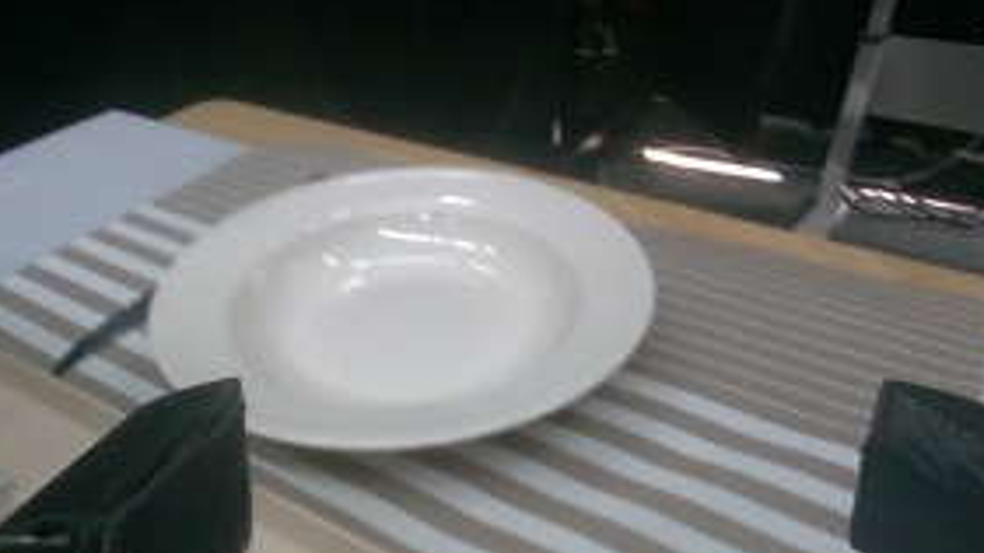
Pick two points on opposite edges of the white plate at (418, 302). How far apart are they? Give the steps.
Actual size ≈ 20.6 cm
Edge pixels: (151, 330), (653, 288)
Apparent size = √((653 − 151)² + (330 − 288)²) = 504 px
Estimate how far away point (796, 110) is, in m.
1.839
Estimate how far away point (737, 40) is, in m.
1.625
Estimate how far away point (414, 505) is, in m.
0.277
